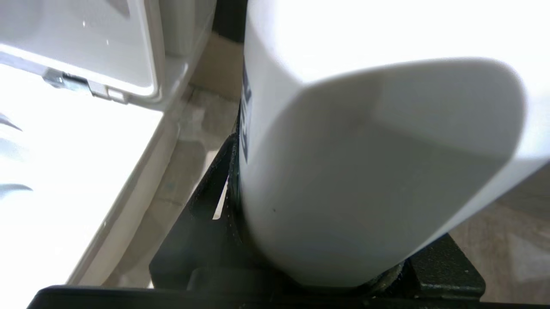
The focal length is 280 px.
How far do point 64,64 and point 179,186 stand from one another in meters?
0.48

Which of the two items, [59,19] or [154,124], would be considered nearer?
[59,19]

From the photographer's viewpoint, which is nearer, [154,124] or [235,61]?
[154,124]

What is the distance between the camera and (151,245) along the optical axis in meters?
0.68

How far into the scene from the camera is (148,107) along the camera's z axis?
36.8cm

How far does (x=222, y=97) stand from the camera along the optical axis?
86.7cm

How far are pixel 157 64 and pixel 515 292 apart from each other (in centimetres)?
117.1

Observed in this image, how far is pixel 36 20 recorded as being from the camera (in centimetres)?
26.7

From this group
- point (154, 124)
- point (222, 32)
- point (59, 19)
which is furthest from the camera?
point (222, 32)

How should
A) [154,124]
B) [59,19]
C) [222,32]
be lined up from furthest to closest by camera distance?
[222,32] → [154,124] → [59,19]

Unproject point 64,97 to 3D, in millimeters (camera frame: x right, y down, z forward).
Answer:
(-267, -73, 347)

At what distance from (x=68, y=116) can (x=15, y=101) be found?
57 millimetres

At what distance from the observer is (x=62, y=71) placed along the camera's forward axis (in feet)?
1.07

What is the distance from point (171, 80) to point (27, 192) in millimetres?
308

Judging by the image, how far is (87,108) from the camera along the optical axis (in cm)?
35.2

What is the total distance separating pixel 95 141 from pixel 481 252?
109.0cm

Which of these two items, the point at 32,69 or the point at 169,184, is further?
the point at 169,184

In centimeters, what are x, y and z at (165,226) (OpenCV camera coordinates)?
(-28.2, 18.1, 70.7)

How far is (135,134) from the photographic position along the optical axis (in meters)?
0.36

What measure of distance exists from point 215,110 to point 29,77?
0.55 metres

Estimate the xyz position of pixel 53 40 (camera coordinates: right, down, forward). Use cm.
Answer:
(-23.0, -12.0, 28.5)

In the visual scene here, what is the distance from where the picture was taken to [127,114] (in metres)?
0.36

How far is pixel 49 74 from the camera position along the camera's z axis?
333mm
